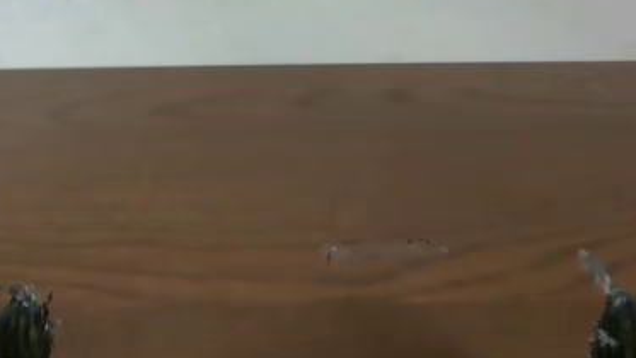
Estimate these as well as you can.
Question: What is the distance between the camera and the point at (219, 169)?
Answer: Depth: 44.1 cm.

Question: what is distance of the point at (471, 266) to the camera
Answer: The depth is 35.2 cm.

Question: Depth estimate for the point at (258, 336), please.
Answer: It's about 30.7 cm away.

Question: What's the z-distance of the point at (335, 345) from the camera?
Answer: The depth is 30.2 cm.

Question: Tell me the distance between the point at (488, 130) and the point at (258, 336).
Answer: Looks like 29.3 cm.

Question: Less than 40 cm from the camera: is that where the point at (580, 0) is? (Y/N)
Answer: N

